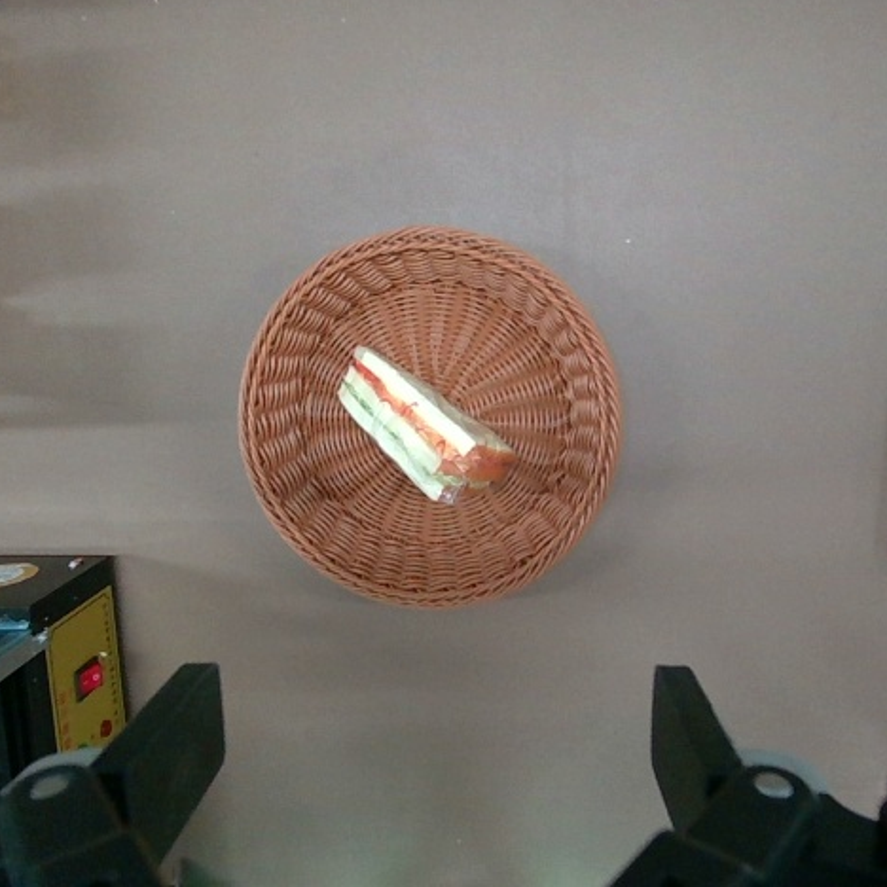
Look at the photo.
Is the width of the basket above 590 mm? Return JSON. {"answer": false}
